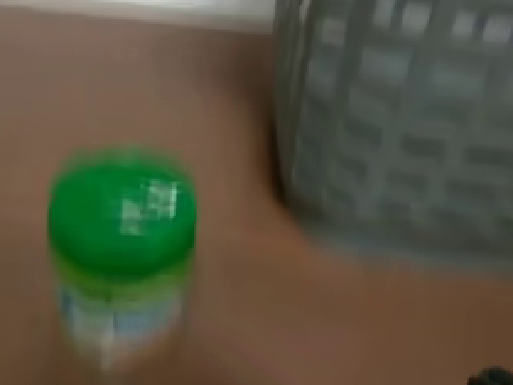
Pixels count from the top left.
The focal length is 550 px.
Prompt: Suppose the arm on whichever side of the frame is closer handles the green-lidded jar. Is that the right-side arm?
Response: No.

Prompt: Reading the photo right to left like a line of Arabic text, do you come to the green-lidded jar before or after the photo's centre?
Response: After.

